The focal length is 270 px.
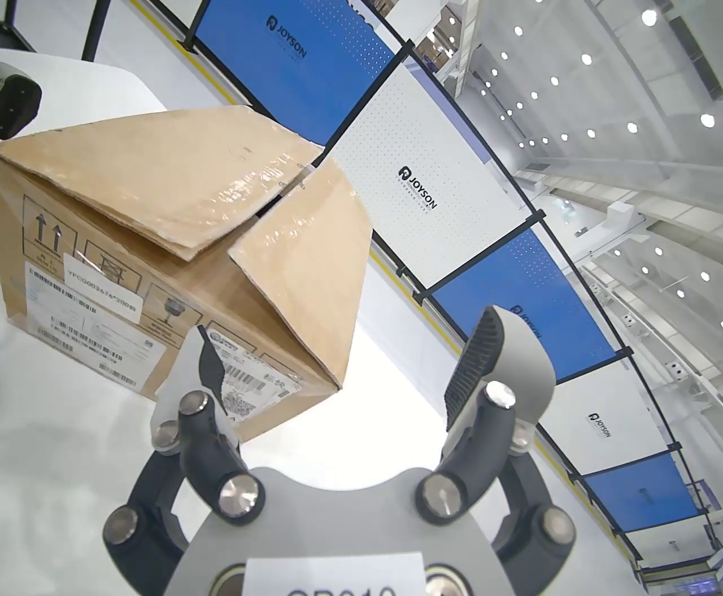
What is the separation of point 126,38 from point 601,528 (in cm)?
621.6

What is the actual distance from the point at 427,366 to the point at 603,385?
1897mm

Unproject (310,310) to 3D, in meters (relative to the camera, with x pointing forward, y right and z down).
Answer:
(0.194, -0.029, 0.011)

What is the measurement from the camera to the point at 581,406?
2.59 meters

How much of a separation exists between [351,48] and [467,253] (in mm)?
1788

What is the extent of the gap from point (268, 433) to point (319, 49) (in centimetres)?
253.0

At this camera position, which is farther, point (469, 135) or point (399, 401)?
point (469, 135)

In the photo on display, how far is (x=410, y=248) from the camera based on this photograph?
246.0 centimetres

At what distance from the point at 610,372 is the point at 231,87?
4.23m

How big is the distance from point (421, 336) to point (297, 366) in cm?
214.0

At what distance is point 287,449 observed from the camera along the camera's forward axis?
31.2 centimetres

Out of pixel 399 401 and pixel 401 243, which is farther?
pixel 401 243

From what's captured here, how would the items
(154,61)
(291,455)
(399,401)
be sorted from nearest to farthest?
(291,455) < (399,401) < (154,61)

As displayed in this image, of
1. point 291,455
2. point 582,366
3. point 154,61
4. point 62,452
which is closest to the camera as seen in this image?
point 62,452

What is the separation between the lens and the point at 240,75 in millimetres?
2128

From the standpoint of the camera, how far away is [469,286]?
2450 millimetres

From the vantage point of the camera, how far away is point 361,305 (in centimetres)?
183.6

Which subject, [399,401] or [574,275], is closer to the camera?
[399,401]

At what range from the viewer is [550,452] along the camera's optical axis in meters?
2.85

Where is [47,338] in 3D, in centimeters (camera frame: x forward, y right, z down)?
(21.7, -25.4, 3.5)

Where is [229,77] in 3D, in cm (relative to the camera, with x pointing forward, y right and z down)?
(215.5, -100.1, -181.3)

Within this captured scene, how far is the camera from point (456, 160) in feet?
6.72

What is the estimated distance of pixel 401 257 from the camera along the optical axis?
8.273 ft
